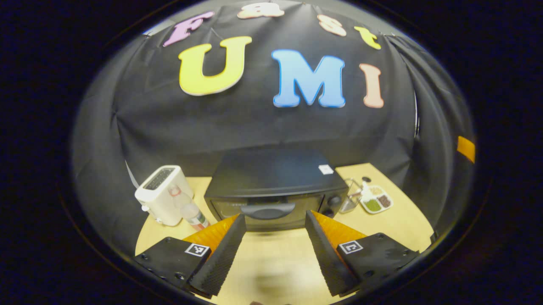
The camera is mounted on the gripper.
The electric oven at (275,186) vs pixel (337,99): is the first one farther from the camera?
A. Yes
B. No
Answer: B
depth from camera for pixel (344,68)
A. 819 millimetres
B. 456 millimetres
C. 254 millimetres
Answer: B
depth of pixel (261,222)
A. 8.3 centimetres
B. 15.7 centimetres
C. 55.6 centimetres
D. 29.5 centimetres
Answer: D
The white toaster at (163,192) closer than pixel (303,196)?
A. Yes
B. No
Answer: B
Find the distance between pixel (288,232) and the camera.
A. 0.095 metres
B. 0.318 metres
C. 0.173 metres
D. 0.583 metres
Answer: B
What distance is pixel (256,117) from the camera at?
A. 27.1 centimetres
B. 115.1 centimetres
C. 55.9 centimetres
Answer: C
